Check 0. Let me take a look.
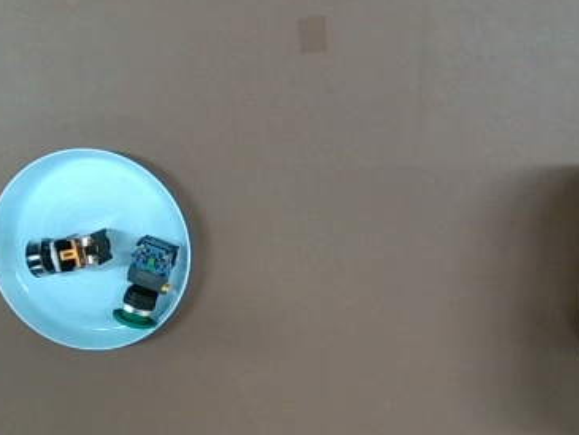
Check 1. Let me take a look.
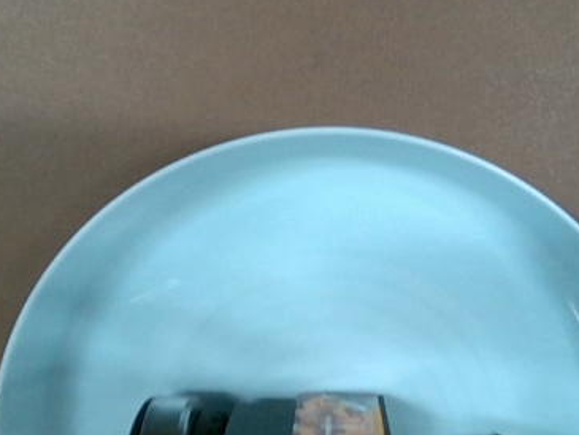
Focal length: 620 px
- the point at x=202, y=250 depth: 0.173 m.
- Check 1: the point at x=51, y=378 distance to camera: 0.174 m.
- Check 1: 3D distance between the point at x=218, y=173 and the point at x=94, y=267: 0.043 m.
